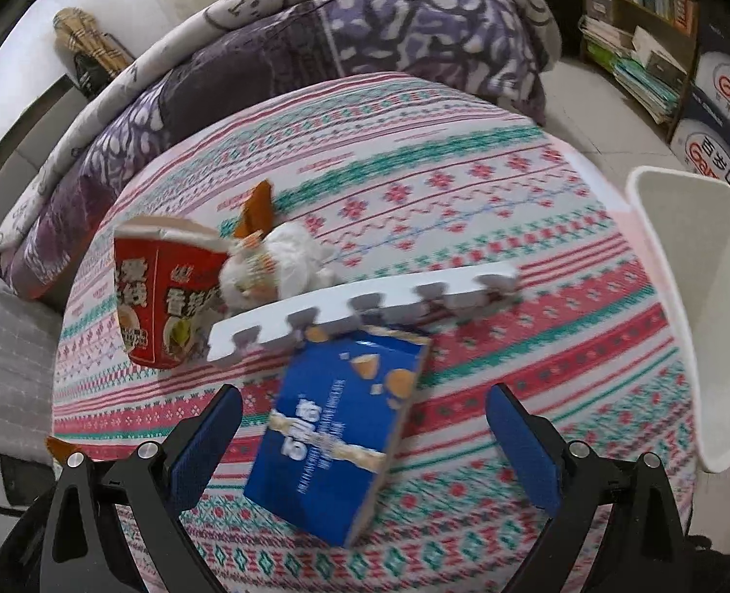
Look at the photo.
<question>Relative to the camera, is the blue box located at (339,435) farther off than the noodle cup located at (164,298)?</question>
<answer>no</answer>
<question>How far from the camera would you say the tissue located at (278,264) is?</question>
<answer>Roughly 5.4 inches.</answer>
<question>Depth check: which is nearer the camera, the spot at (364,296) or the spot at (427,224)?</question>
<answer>Looks like the spot at (364,296).</answer>
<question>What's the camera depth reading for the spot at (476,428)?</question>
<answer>About 4.5 inches.</answer>
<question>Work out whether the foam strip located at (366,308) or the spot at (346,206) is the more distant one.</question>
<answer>I'd go with the spot at (346,206).</answer>
